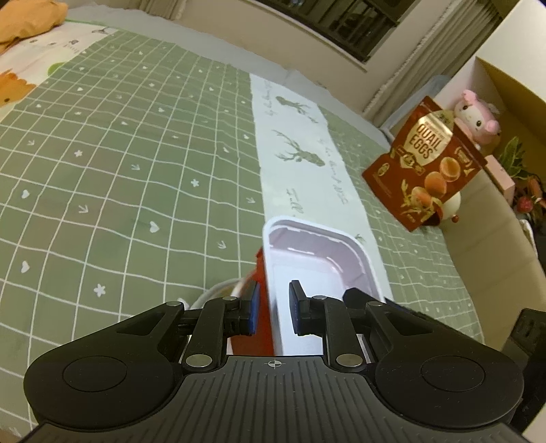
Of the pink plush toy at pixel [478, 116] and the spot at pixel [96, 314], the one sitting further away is the pink plush toy at pixel [478, 116].
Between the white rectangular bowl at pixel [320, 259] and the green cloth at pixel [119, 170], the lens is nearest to the white rectangular bowl.
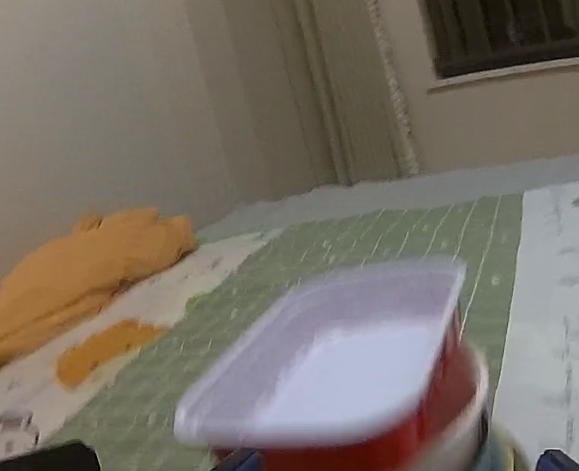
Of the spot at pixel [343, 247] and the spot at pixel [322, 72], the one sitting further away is the spot at pixel [322, 72].
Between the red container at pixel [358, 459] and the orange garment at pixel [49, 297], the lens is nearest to the red container.
